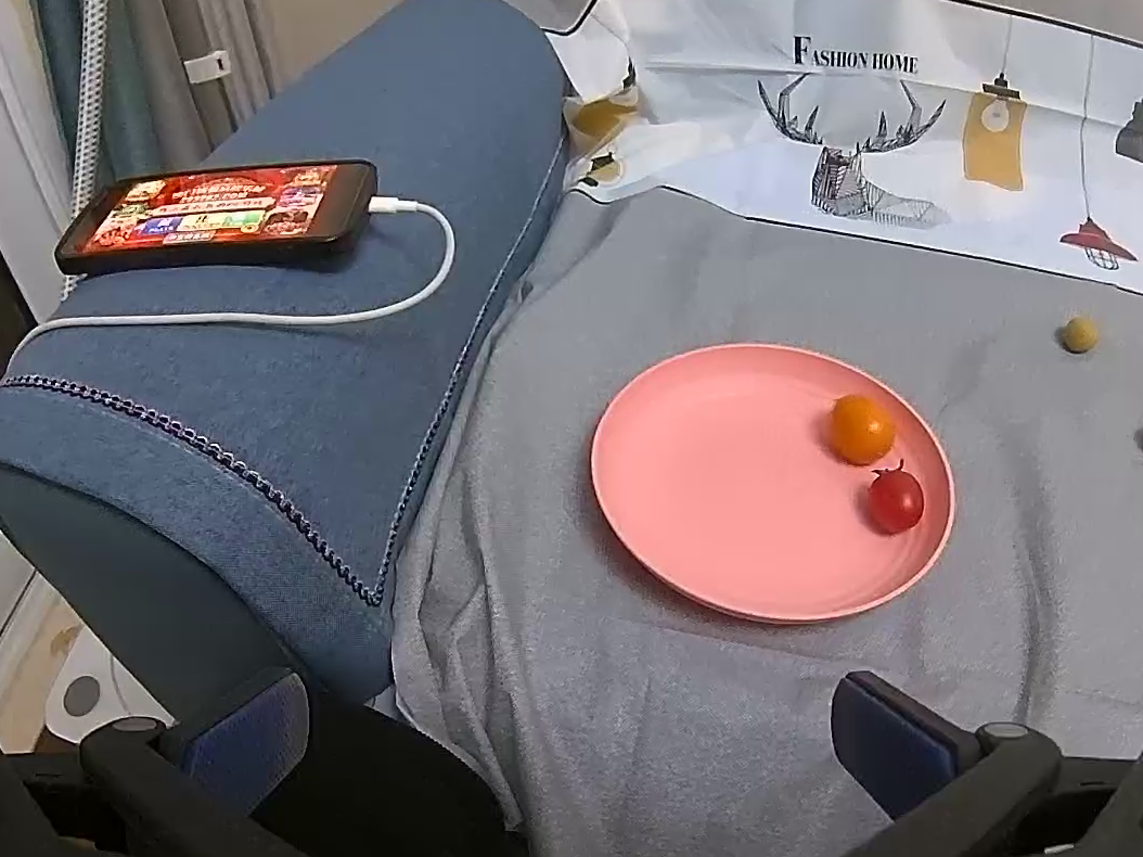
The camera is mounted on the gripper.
If the image were rotated by four quarter turns, would the red cherry tomato @ (896, 501) sit on the left or right?
Answer:
Right.
Stretching a string straight from the camera to each, which of the lone brownish fruit @ (1080, 335) or the phone needs more string?
Answer:
The lone brownish fruit.
Does the left side of the frame lie nearer to the phone than the right side does?
Answer:
Yes.
